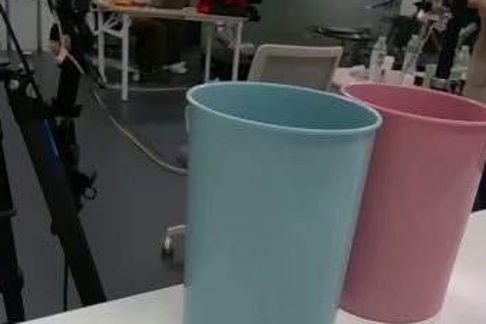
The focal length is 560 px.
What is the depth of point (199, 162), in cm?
39.5
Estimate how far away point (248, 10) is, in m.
4.16
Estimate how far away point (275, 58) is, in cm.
154.7
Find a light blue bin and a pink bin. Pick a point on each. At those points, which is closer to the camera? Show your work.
Light blue bin: at (274, 199), depth ≈ 38.3 cm
Pink bin: at (425, 171), depth ≈ 47.7 cm
Compare the depths: 38.3 < 47.7
Closer: light blue bin
